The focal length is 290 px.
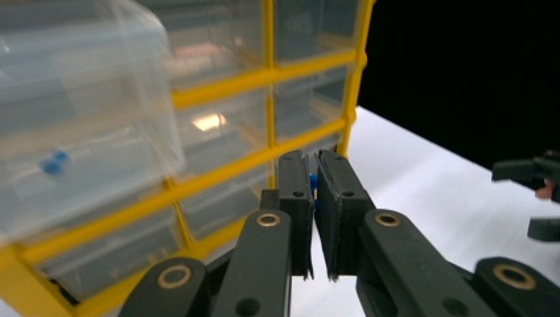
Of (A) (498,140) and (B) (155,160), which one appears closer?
(B) (155,160)

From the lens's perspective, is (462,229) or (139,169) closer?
(139,169)

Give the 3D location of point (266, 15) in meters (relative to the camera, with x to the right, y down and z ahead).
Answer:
(-0.011, -0.123, 0.246)

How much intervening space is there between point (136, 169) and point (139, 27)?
7.6cm

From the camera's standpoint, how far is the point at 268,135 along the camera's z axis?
323 mm

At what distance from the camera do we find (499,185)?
1.501 ft

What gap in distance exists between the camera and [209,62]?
240 millimetres

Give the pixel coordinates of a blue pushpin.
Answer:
(313, 182)

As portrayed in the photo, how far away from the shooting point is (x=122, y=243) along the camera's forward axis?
0.263 metres

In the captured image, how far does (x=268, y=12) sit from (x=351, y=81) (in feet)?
0.492

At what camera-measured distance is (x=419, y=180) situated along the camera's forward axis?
468 mm

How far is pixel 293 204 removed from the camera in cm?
8.1

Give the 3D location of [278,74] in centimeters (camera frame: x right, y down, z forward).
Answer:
(-0.1, -8.2, 28.2)

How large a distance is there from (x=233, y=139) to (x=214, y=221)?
11.0cm

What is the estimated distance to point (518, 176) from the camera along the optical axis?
32.8 centimetres

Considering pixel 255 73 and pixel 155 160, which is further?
pixel 255 73

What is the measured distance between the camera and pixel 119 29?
104 millimetres

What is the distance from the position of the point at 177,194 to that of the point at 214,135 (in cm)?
6.9
